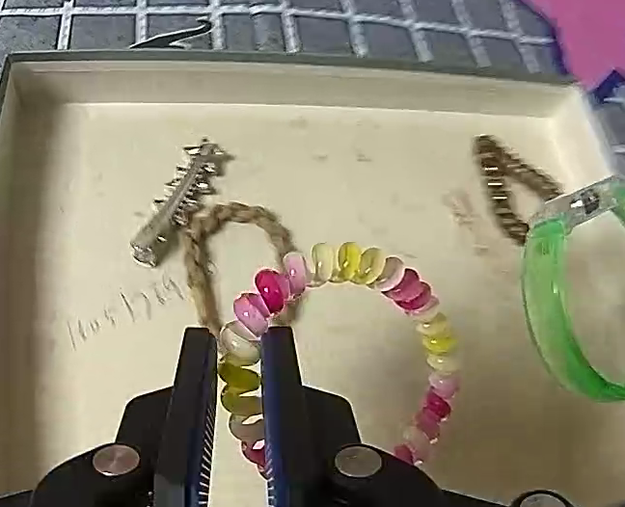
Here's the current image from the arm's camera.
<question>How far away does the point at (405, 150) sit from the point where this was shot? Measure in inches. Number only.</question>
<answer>11.1</answer>
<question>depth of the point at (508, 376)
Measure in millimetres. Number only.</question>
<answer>247</answer>
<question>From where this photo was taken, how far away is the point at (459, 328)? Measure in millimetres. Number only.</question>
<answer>249</answer>
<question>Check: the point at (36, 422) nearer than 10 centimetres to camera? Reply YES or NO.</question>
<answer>NO.</answer>
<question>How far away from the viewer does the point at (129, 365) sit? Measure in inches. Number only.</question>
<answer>8.1</answer>
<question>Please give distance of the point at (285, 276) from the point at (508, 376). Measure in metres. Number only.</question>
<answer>0.151</answer>
